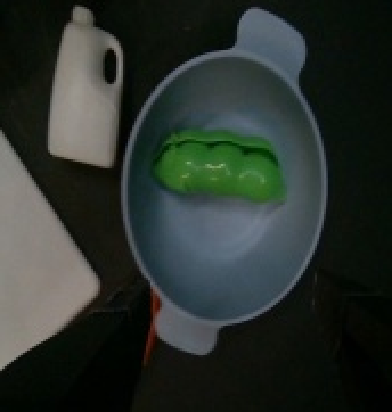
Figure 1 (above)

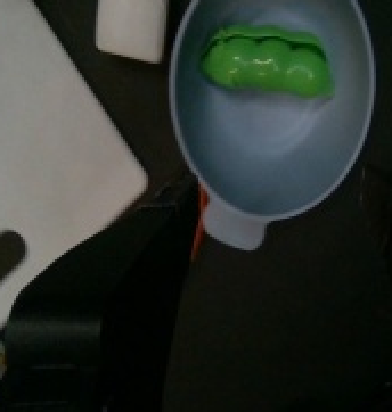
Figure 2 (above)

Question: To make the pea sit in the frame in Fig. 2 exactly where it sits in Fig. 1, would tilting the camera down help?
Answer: no

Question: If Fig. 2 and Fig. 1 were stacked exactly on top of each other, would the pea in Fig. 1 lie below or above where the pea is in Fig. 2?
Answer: below

